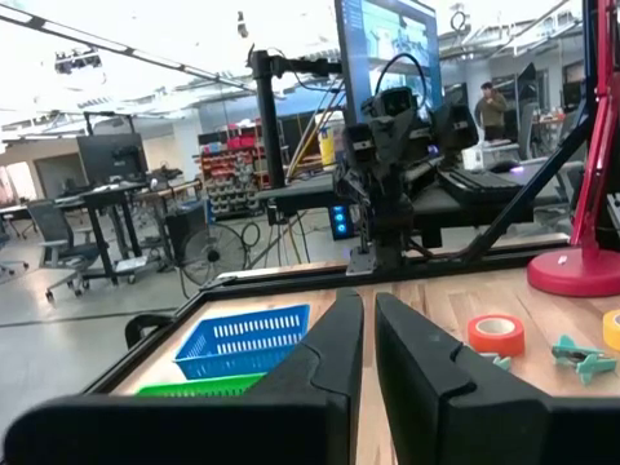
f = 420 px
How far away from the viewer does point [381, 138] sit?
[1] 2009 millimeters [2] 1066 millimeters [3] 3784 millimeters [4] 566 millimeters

[4]

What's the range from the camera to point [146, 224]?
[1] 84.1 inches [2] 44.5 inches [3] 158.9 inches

[3]

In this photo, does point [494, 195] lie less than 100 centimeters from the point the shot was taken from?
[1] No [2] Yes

[2]

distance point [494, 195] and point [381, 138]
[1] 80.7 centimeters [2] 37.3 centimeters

[2]

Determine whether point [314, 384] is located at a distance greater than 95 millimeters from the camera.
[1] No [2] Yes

[1]

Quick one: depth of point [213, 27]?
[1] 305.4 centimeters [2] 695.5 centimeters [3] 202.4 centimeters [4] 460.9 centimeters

[4]

